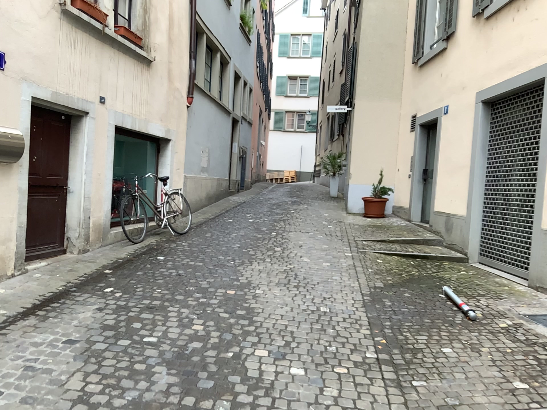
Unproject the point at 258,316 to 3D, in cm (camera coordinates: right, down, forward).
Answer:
(-9, 96, 395)

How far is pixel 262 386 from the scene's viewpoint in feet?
9.18

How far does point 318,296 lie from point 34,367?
2.60 meters

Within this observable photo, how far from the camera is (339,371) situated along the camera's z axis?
120 inches

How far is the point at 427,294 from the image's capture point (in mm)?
4750

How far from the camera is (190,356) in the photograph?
3.11 m

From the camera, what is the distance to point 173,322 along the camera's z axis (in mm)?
3668

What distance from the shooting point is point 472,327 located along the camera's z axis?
3850mm

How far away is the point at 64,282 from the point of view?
4484 mm

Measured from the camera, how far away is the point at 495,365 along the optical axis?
10.3 ft

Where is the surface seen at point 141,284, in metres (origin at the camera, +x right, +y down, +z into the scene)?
(-1.28, 0.79, 4.57)

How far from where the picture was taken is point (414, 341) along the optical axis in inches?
140

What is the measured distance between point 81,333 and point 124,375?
734 millimetres

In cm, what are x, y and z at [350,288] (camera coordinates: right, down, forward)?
(87, 89, 488)
